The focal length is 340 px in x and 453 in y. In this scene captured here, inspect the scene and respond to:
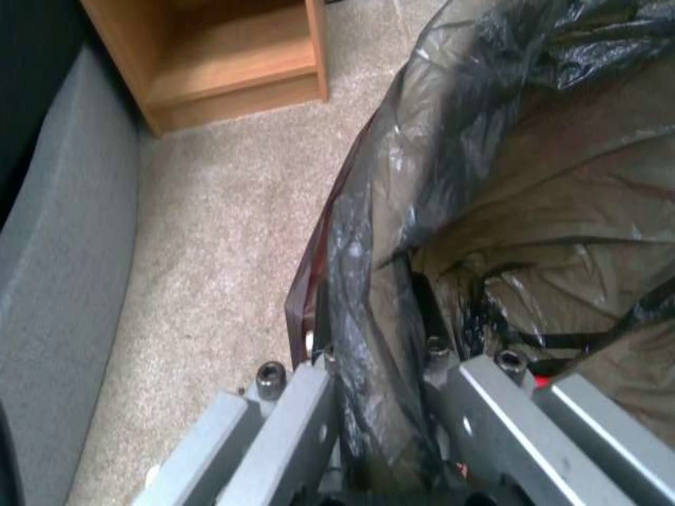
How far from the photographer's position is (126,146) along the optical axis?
0.65 meters

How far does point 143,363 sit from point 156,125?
0.43 meters

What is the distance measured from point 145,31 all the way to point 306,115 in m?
0.37

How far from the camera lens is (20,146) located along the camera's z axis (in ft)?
1.52

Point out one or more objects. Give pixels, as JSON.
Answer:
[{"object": "dark bag liner", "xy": [394, 231]}]

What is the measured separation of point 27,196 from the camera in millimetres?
450

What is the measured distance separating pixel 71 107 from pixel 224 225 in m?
0.26

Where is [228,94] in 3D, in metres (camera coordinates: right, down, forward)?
(-0.233, -0.260, 0.738)

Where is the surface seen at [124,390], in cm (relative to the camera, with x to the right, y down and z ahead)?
(-32.4, 15.3, 52.4)

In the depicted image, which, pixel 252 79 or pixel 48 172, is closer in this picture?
pixel 48 172

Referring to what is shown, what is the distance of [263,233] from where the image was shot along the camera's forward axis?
0.62 m

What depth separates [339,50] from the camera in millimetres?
824

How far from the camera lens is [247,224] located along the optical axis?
632mm

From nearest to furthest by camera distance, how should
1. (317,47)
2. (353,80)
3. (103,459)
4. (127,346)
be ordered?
(103,459) → (127,346) → (317,47) → (353,80)

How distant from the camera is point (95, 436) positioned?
499 millimetres

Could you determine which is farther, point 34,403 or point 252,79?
point 252,79

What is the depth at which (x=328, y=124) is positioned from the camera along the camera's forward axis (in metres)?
0.71

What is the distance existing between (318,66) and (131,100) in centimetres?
40.6
